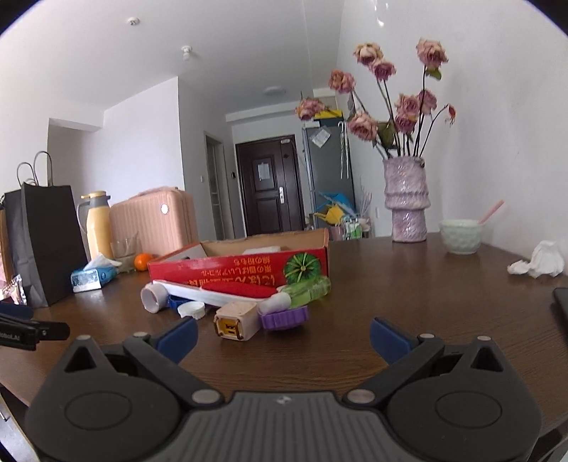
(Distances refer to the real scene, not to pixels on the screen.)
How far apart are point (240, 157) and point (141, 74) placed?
2759 millimetres

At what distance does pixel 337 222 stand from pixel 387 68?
233.3 cm

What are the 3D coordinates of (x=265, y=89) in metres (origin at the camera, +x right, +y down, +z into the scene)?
(-0.310, -2.548, 3.454)

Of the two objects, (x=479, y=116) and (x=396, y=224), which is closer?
(x=479, y=116)

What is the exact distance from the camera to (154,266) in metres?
0.442

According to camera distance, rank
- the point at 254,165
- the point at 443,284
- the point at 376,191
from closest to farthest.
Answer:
the point at 443,284, the point at 376,191, the point at 254,165

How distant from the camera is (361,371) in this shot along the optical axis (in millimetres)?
204

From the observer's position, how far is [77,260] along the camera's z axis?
0.614 metres

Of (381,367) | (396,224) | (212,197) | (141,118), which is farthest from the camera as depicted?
(212,197)

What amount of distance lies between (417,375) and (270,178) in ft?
16.573

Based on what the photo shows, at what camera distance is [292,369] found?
0.730 feet

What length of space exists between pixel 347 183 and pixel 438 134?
242.0 cm

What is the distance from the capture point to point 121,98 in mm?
2606

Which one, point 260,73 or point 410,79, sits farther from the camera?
point 260,73

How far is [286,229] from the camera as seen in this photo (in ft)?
16.561

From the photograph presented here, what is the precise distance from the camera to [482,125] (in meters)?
0.463

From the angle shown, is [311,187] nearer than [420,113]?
No

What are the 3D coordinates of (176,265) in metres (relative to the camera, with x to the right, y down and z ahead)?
(-0.190, 0.015, 0.434)

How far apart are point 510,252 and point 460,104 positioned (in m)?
0.433

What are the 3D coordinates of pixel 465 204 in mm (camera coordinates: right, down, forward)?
(542, -156, 651)

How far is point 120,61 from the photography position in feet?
5.858

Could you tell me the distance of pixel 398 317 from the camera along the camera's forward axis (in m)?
0.287

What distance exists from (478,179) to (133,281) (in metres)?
0.966
